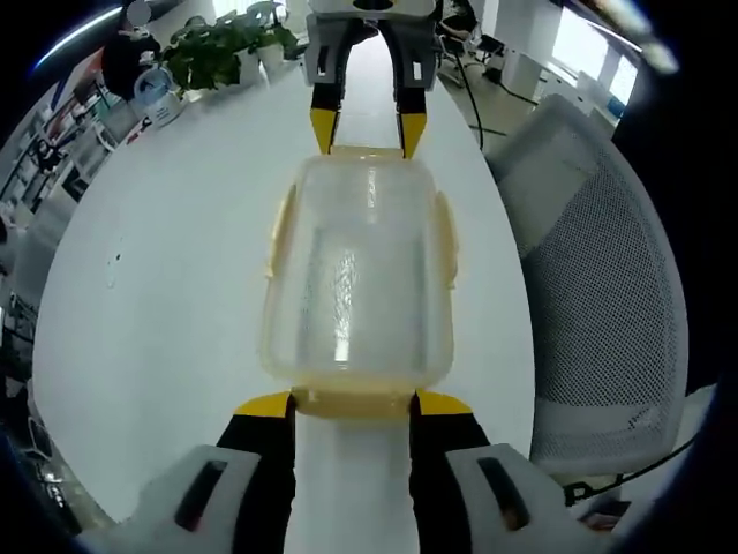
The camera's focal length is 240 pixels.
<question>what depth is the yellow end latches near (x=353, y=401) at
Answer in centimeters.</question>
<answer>10.9 centimeters</answer>
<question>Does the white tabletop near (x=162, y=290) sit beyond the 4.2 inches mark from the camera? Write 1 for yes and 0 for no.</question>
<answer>1</answer>
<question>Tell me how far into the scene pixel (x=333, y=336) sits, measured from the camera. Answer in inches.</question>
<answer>6.9 inches</answer>
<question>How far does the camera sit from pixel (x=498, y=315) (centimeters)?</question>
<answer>21.1 centimeters</answer>
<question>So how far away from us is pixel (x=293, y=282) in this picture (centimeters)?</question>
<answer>19.2 centimeters</answer>
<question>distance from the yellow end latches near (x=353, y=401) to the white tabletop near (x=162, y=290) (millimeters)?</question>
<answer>278 millimeters</answer>
